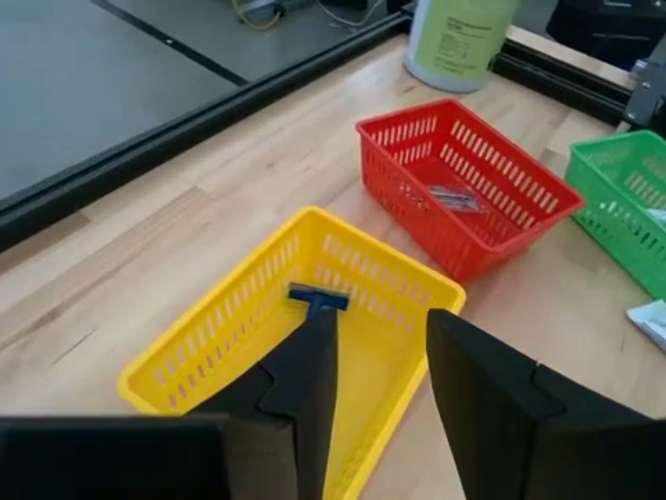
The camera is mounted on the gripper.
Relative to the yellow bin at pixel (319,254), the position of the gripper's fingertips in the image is lower.
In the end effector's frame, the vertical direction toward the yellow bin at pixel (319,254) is down.
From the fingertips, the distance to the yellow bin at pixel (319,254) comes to 19 cm.
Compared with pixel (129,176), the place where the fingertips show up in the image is lower.
